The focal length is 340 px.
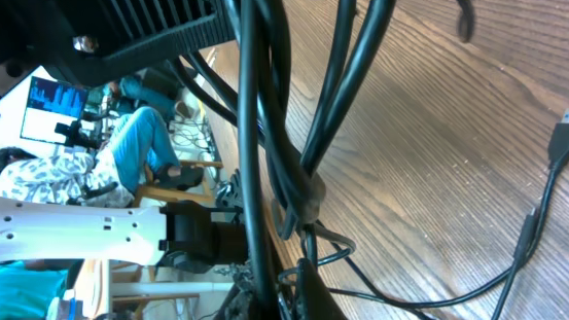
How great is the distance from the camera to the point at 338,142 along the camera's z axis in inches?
17.48

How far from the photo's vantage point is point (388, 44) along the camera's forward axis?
40.5cm

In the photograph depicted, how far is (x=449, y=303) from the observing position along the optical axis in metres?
0.29

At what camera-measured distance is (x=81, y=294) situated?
5.862 ft

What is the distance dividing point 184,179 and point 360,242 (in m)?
1.69

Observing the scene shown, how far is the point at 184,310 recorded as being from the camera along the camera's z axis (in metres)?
2.88

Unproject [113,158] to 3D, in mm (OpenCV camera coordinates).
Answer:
(-823, -6, 1615)

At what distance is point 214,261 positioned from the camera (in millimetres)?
466

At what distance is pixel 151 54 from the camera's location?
0.353 feet

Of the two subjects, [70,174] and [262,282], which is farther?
[70,174]

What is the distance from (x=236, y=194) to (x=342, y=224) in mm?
228

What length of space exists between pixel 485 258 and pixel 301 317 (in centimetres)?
27.5

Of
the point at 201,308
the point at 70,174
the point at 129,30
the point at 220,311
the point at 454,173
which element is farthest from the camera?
the point at 201,308

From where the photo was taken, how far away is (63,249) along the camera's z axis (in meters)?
0.37

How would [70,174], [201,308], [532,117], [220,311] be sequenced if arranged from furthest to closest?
[201,308], [70,174], [532,117], [220,311]

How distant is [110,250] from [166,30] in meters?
0.36

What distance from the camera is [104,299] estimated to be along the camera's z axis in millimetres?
1445

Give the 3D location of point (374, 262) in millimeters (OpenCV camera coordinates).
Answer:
(98, 112, 365)

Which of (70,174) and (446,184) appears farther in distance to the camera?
(70,174)

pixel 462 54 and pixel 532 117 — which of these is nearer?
pixel 532 117

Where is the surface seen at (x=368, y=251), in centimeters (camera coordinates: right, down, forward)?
(9.4, 10.2, 37.2)

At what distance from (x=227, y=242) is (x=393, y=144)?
0.871 ft
